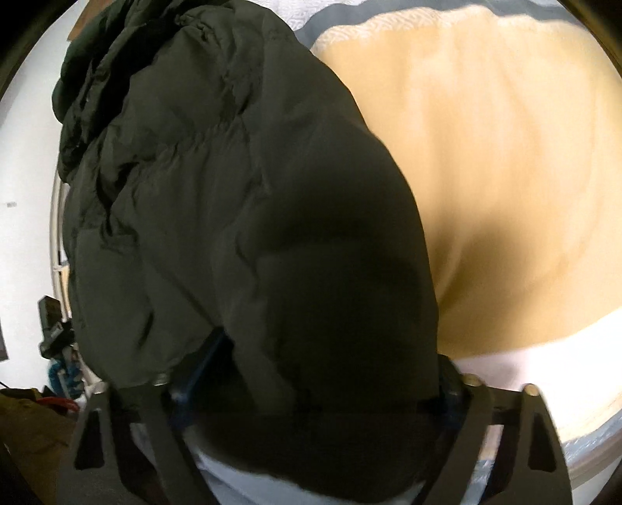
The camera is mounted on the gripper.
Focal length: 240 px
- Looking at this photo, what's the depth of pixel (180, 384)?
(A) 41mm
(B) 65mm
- (B)
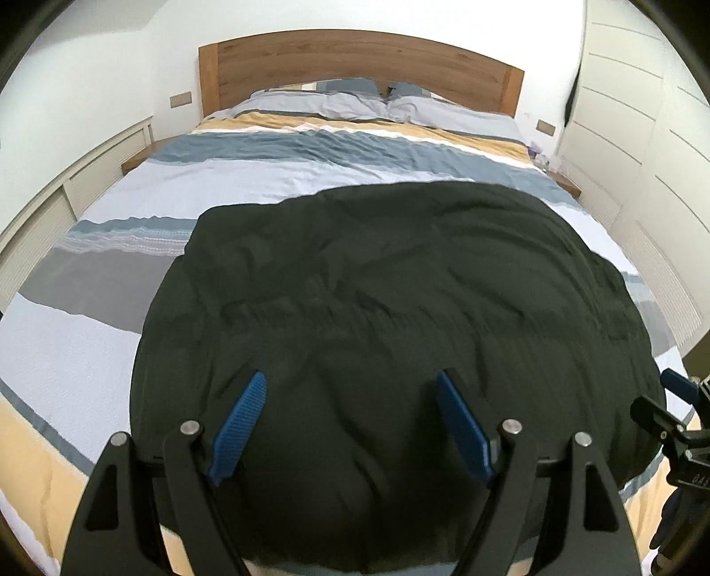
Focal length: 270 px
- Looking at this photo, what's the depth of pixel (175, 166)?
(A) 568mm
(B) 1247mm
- (A)
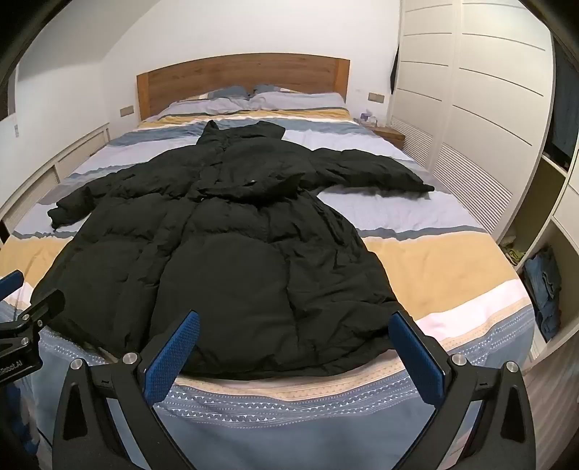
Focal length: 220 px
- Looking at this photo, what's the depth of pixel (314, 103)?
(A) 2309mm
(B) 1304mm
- (B)
